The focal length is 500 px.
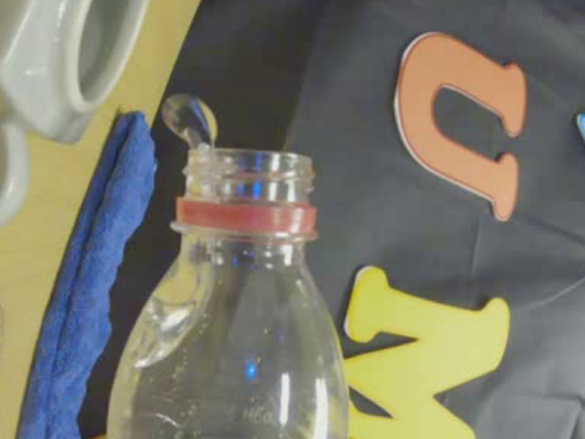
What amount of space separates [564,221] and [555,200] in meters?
0.045

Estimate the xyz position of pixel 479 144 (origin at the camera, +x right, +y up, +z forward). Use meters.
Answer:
(0.308, 0.143, 0.779)

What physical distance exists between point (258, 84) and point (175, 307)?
675 mm

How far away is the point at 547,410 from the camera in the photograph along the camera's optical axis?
2.416 feet

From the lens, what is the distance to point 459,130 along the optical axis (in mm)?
773

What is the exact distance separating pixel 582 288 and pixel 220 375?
34.88 inches

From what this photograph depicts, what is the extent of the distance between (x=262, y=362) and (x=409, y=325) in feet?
2.149

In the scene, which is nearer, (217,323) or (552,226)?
(217,323)

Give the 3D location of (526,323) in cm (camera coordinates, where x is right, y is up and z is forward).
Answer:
(39.8, -18.5, 76.4)

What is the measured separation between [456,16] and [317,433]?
0.858 m

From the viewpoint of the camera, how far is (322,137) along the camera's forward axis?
740 mm

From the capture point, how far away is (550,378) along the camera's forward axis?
0.752 metres

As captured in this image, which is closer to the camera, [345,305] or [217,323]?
[217,323]

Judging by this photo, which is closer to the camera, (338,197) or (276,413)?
(276,413)

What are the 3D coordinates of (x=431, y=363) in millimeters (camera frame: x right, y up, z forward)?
(214, -236, 704)

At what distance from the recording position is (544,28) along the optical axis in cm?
80.4

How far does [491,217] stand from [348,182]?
0.810ft

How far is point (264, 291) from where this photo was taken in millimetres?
104

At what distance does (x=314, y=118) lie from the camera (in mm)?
739

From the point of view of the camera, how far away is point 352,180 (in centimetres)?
74.3

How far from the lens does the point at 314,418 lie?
0.326 ft
